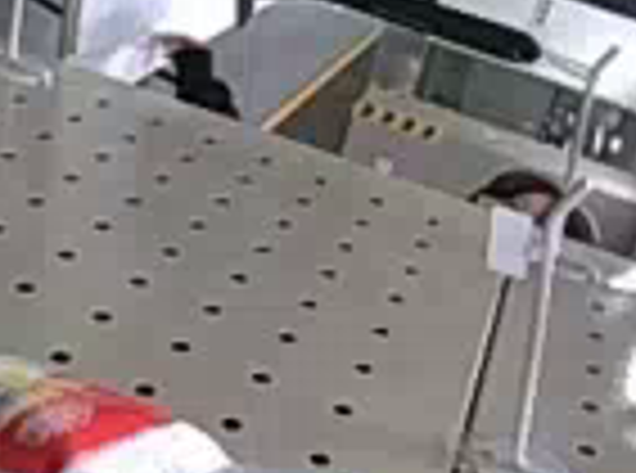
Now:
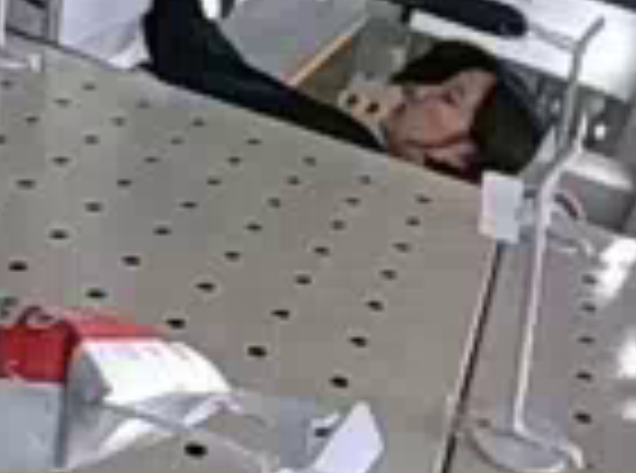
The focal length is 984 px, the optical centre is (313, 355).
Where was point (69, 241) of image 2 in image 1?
[77, 260]
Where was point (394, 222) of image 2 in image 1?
[403, 246]
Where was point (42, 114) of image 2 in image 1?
[54, 131]
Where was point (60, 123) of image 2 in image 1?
[72, 140]
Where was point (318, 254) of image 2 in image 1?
[325, 277]
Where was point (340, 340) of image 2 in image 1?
[345, 366]
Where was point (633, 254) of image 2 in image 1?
out of view
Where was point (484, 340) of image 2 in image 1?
[490, 369]
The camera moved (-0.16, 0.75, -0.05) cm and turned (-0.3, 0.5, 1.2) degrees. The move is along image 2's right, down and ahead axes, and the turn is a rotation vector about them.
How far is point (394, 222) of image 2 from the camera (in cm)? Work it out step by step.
Match in image 1: (403, 246)
Lens distortion: small
Corrected for the turn = (403, 246) rotated by (0.3, -0.5, -1.2) degrees = (392, 239)
Shift in y = 239 - 222 = 17 px
Pixels from centre = 239 - 355 = -116 px
Depth = (focal length · move down - pixels from centre · move ahead) / shift = (984 · 0.75 - (-116) · (-0.05)) / 17 = (738 - 5.8) / 17 = 732.2 / 17 = 43.1 cm
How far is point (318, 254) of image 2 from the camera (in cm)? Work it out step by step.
Match in image 1: (325, 277)
Lens distortion: small
Corrected for the turn = (325, 277) rotated by (0.3, -0.5, -1.2) degrees = (315, 272)
Shift in y = 272 - 254 = 18 px
Pixels from centre = 272 - 355 = -83 px
Depth = (focal length · move down - pixels from centre · move ahead) / shift = (984 · 0.75 - (-83) · (-0.05)) / 18 = (738 - 4.15) / 18 = 733.85 / 18 = 40.8 cm
